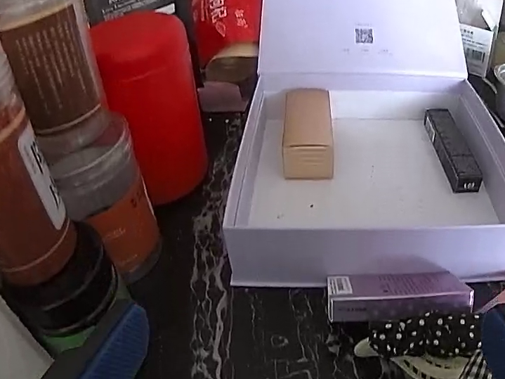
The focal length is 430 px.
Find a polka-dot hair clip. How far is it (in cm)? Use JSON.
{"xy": [425, 338], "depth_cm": 22.3}
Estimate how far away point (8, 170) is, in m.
0.168
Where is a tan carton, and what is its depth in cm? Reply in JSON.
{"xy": [307, 141], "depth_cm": 37.0}
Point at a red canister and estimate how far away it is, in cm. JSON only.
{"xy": [147, 106], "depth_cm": 30.6}
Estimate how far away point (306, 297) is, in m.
0.298
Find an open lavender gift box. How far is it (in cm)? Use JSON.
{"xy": [383, 250], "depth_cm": 28.0}
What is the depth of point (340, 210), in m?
0.358
